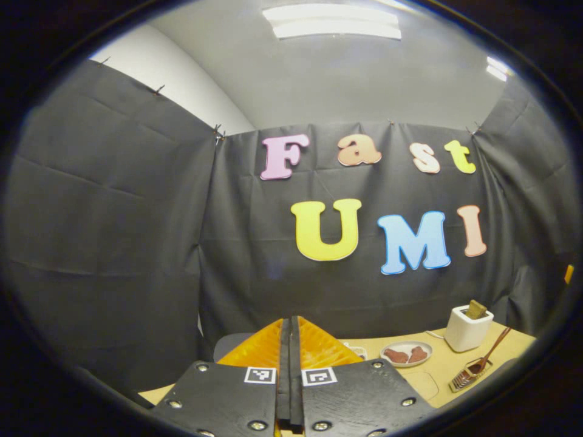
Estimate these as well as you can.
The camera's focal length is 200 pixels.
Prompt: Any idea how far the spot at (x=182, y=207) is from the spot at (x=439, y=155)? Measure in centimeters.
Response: 164.8 cm.

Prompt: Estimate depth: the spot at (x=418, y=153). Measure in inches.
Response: 38.4 in.

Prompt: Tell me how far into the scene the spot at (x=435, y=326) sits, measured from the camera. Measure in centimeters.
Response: 67.0 cm.

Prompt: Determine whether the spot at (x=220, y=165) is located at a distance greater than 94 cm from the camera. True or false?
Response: True.

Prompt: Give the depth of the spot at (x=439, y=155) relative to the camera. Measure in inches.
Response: 36.4 in.

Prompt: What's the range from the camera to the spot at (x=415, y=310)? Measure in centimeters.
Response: 74.7 cm.

